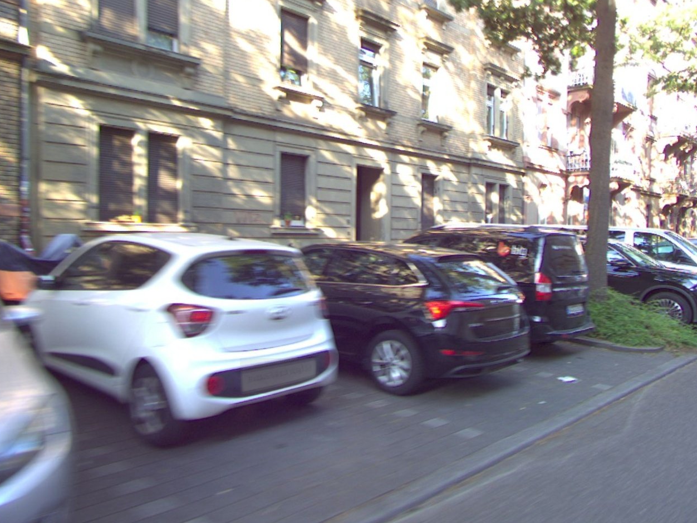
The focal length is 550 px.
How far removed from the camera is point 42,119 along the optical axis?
9.26 meters

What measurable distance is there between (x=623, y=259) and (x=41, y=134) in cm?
1074

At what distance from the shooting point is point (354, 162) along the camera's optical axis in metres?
15.4

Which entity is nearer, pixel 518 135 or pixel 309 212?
pixel 309 212

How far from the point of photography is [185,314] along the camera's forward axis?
389 centimetres

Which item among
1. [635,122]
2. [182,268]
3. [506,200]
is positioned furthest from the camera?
[635,122]

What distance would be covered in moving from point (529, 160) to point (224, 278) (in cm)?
2064

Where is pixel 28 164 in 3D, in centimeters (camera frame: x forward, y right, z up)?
(924, -561, 163)

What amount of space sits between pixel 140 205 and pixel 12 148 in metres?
2.49

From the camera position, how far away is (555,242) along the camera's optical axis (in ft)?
24.2

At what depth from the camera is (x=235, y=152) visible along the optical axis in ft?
40.8

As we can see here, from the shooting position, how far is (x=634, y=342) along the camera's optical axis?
856 centimetres

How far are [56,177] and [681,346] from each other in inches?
412

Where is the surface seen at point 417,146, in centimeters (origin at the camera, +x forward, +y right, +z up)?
(1721, 211, 343)

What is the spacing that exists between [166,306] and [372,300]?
2454mm

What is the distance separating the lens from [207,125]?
11.8 m

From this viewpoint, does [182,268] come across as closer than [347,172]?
Yes

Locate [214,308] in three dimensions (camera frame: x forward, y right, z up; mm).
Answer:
(3865, -952, -322)

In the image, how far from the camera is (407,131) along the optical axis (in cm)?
1713

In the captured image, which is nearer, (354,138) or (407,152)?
(354,138)

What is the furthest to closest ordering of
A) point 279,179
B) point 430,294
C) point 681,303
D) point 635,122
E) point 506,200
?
point 635,122 > point 506,200 > point 279,179 > point 681,303 > point 430,294

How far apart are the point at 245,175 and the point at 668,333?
8.74 metres

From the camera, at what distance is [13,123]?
8.89 metres
